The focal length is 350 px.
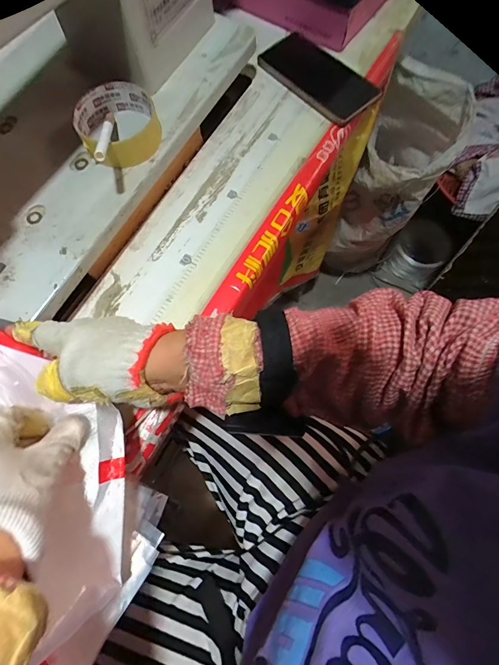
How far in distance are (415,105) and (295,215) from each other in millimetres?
460

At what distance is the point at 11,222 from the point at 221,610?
45.2cm

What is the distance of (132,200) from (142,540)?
315 mm

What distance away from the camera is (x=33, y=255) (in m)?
0.33

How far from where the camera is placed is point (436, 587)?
161mm

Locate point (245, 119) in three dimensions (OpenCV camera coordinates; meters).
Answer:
(-0.006, -0.277, 0.452)

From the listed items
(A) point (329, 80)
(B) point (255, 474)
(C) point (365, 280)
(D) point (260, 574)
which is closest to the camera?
(D) point (260, 574)

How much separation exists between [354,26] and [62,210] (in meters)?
0.46

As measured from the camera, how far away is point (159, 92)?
1.278 ft

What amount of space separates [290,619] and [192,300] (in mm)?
276

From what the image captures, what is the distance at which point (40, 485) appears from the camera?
202 millimetres

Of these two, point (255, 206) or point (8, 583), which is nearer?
point (8, 583)

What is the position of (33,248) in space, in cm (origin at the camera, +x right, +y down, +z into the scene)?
(-20.5, -7.9, 33.0)

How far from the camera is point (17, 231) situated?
336mm

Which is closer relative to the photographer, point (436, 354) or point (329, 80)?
point (436, 354)

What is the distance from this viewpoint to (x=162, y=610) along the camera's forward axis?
1.252 ft

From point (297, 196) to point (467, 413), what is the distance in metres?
0.30

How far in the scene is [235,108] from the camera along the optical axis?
1.511 ft

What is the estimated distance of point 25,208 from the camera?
1.130 feet

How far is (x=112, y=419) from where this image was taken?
275 mm

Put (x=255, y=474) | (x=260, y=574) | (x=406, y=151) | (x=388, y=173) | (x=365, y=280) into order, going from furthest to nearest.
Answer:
(x=365, y=280), (x=406, y=151), (x=388, y=173), (x=255, y=474), (x=260, y=574)

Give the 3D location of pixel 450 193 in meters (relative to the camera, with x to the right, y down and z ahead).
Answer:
(0.484, -0.333, 0.837)

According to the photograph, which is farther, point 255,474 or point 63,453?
point 255,474
